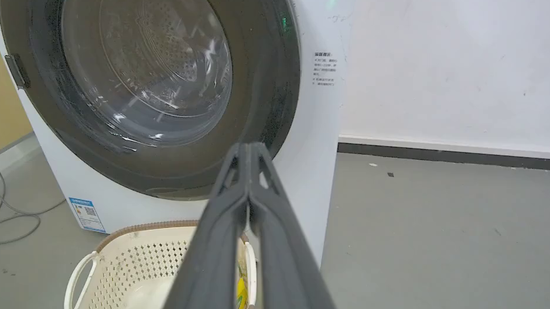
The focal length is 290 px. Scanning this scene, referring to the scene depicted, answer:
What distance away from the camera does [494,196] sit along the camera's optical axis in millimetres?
882

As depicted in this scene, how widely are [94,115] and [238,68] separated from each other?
12.16 inches

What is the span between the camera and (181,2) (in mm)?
396

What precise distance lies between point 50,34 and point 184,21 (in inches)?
8.89

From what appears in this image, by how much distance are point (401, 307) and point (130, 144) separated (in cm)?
62.0

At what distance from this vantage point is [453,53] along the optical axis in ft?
2.695

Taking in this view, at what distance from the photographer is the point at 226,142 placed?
444mm

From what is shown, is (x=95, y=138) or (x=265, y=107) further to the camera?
(x=95, y=138)

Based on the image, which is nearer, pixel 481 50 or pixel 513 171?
pixel 481 50

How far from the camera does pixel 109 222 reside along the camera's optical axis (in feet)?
2.191

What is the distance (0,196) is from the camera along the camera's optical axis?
33.35 inches

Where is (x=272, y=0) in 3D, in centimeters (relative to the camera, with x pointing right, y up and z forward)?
(-0.2, 17.3, 31.2)

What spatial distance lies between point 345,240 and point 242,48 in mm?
565

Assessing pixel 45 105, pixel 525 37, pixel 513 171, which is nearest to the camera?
pixel 45 105

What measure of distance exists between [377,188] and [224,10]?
0.733 metres

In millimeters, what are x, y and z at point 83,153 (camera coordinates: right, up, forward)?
(-364, 0, 508)

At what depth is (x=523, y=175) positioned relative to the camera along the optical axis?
96.2cm

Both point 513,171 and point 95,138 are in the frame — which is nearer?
point 95,138

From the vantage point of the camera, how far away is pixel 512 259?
2.326 ft

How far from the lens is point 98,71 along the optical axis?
48.5cm

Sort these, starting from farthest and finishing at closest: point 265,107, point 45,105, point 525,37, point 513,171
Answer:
point 513,171 > point 525,37 > point 45,105 > point 265,107

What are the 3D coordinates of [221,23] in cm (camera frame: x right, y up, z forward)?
(-6.8, 16.9, 35.4)

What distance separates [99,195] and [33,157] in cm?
71.7
